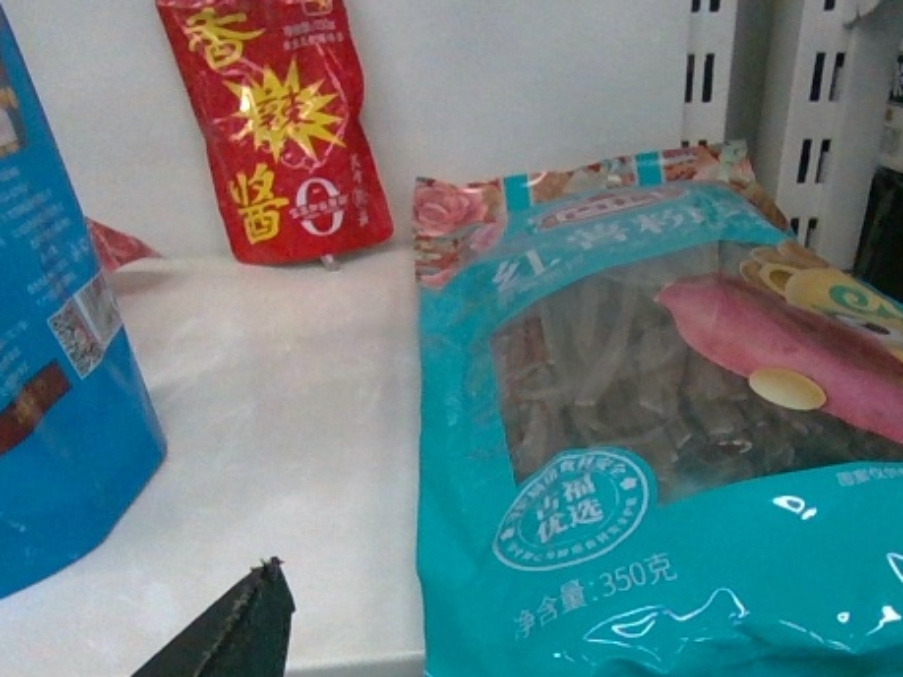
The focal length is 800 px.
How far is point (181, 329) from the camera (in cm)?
37.7
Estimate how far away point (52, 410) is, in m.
0.221
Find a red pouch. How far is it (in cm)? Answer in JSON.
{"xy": [274, 105], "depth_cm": 42.0}
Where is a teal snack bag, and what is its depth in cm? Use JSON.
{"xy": [738, 461], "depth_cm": 19.9}
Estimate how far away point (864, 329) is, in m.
0.260
